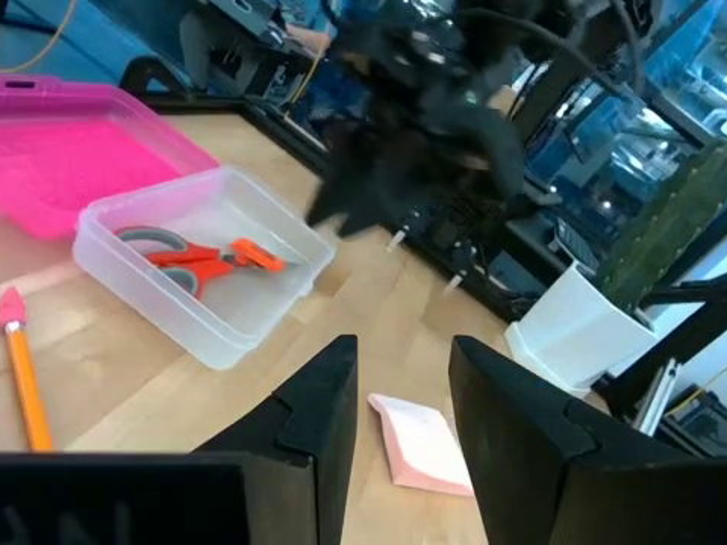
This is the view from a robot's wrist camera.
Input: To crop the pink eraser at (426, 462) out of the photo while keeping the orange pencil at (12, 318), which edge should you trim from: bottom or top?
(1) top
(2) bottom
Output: 2
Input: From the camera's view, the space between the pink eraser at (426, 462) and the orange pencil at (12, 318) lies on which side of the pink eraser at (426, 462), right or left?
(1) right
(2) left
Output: 2
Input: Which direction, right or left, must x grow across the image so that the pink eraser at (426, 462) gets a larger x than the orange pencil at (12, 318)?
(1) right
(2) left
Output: 1
